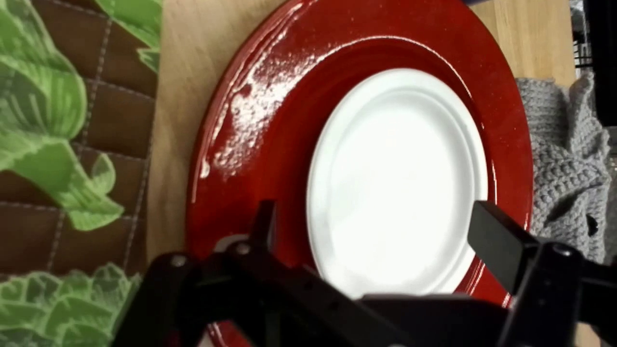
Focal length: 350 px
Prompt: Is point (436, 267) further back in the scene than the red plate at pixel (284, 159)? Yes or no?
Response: Yes

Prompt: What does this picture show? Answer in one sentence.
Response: A white plate rests on a larger glossy red plate on a wooden surface, with black gripper parts in front, leaf-patterned fabric on the left and grey knitted fabric on the right.

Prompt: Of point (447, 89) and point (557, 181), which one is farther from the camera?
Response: It would be point (557, 181).

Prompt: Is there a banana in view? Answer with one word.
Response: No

